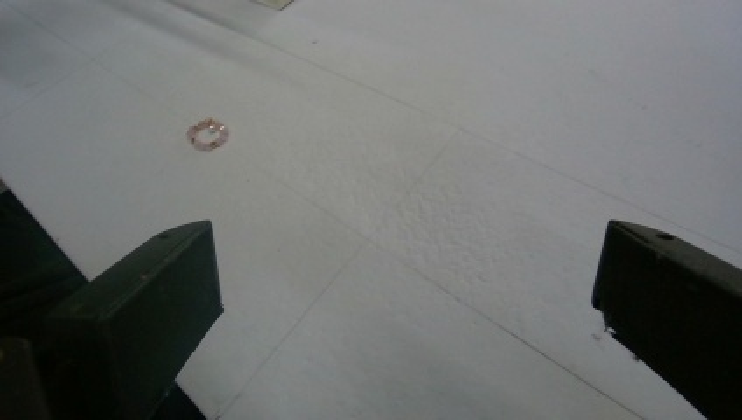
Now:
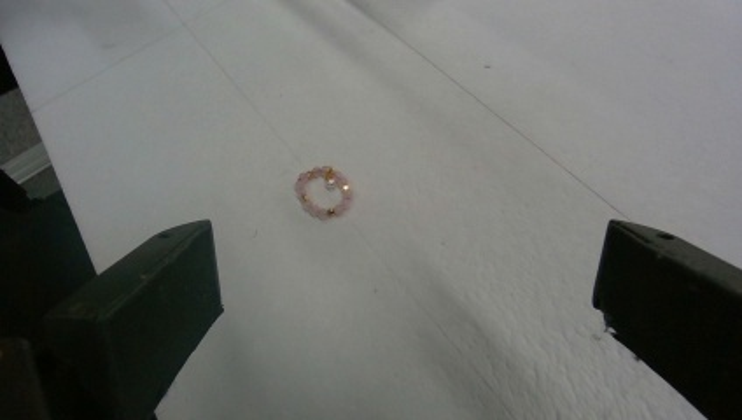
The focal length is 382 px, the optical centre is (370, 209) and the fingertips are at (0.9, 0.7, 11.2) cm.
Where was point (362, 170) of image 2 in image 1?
[233, 116]
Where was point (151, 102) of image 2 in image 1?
[71, 113]
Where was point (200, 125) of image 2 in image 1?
[112, 118]
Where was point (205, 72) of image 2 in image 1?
[113, 85]
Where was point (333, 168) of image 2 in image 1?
[212, 119]
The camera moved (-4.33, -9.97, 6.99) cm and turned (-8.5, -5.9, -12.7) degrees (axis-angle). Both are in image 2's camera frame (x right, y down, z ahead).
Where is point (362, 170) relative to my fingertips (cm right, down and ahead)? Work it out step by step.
In image 1: (233, 116)
Lens distortion: small
Without the rotation = (233, 116) rotated by (8.5, 5.9, 12.7) degrees = (300, 32)
Disparity in y = 32 - 170 = -138 px
Pixels from centre = 32 - 209 = -177 px
Depth = (focal length * move down - pixels from centre * move ahead) / disparity = (382 * (-9.97) - (-177) * 6.99) / (-138) = (-3808.54 - (-1237.23)) / (-138) = -2571.31 / (-138) = 18.6 cm
Right of the camera = (x - centre x) * depth / focal length = (362 - 370) * 18.6 / 382 = -0.4 cm
Down from the camera = (y - centre y) * depth / focal length = (170 - 209) * 18.6 / 382 = -1.9 cm
From the fingertips = (right, down, depth) - fingertips = (-0.4, -1.9, 18.6) - (0.9, 0.7, 11.2) = (-1.3, -2.6, 7.4) cm
Would closing now pinch that exact spot? no
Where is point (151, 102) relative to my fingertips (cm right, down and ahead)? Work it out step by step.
In image 1: (71, 113)
Lens distortion: small
Without the rotation = (71, 113) rotated by (8.5, 5.9, 12.7) degrees = (148, -1)
Disparity in y = -1 - 102 = -103 px
Pixels from centre = -1 - 209 = -210 px
Depth = (focal length * move down - pixels from centre * move ahead) / disparity = (382 * (-9.97) - (-210) * 6.99) / (-103) = (-3808.54 - (-1467.9)) / (-103) = -2340.64 / (-103) = 22.7 cm
Right of the camera = (x - centre x) * depth / focal length = (151 - 370) * 22.7 / 382 = -13.0 cm
Down from the camera = (y - centre y) * depth / focal length = (102 - 209) * 22.7 / 382 = -6.4 cm
From the fingertips = (right, down, depth) - fingertips = (-13.0, -6.4, 22.7) - (0.9, 0.7, 11.2) = (-13.9, -7.1, 11.5) cm
Would closing now pinch that exact spot? no
